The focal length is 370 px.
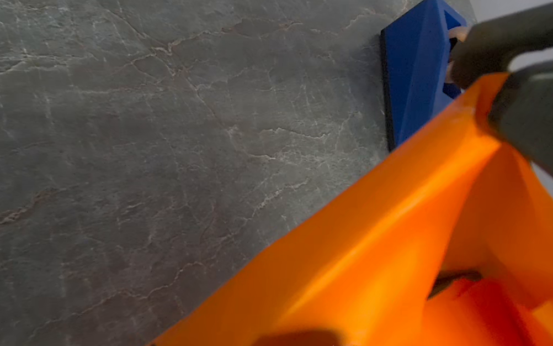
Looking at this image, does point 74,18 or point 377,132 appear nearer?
point 74,18

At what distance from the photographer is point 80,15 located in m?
0.22

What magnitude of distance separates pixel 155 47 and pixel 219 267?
14.2 cm

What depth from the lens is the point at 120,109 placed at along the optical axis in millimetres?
215

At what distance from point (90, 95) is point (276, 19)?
18.4 cm

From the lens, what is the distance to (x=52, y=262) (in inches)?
6.75

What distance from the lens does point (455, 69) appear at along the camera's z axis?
10.9 centimetres

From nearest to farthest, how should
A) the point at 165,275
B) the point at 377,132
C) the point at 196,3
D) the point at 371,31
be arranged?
the point at 165,275
the point at 196,3
the point at 377,132
the point at 371,31

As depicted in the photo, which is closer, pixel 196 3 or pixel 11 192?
pixel 11 192

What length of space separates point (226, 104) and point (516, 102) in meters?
0.20

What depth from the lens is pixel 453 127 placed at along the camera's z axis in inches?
3.98

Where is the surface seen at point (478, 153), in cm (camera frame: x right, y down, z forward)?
(5.0, -0.5, 10.0)

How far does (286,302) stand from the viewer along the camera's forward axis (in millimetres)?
81

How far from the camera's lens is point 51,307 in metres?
0.17

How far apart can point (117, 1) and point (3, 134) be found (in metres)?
0.11

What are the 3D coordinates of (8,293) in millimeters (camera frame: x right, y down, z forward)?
(-121, 50, 157)

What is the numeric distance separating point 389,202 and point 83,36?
0.674 feet

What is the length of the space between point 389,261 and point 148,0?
237 mm

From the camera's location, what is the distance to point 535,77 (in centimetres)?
8.8

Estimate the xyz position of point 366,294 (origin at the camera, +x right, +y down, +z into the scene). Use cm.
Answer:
(2.0, 2.7, 9.1)

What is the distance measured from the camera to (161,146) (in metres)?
0.23

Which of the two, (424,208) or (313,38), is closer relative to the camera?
(424,208)

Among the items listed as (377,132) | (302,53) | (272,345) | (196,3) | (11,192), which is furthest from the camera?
(377,132)
